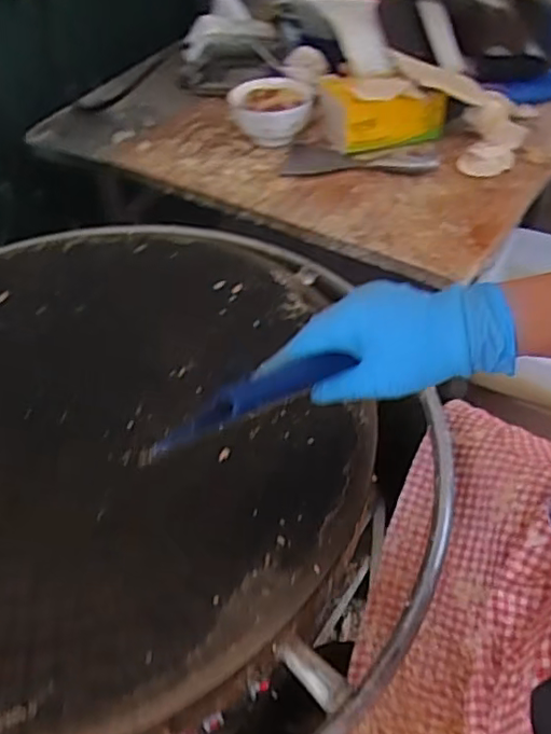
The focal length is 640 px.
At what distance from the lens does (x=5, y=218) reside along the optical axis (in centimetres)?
125.9

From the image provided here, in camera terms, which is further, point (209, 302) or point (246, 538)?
point (209, 302)

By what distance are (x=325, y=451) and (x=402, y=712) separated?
226mm

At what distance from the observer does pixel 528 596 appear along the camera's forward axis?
49.2 cm

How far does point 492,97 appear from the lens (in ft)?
2.988

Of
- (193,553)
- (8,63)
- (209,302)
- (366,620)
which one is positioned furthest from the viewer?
(8,63)

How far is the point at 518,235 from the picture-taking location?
3.247 feet

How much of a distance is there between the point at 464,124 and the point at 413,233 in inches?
9.80

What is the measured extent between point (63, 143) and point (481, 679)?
40.40 inches

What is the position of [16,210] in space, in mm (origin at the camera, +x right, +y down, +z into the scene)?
(-496, -298, 1282)

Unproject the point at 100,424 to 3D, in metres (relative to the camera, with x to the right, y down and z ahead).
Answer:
(-0.161, 0.053, 0.597)

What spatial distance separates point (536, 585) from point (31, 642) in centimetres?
38.5

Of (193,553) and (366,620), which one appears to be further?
(366,620)

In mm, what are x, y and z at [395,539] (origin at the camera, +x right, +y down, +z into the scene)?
(116, 167, 605)

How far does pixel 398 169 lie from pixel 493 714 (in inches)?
27.02

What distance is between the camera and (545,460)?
1.944 ft

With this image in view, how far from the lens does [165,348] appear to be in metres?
0.657

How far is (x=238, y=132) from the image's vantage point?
3.287 feet

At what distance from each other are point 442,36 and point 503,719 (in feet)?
3.595

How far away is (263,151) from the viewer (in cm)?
97.4

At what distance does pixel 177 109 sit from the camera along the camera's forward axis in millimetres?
1149

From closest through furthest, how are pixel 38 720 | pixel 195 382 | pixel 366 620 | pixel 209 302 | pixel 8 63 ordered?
pixel 38 720 < pixel 366 620 < pixel 195 382 < pixel 209 302 < pixel 8 63

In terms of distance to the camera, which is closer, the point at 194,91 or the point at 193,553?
the point at 193,553
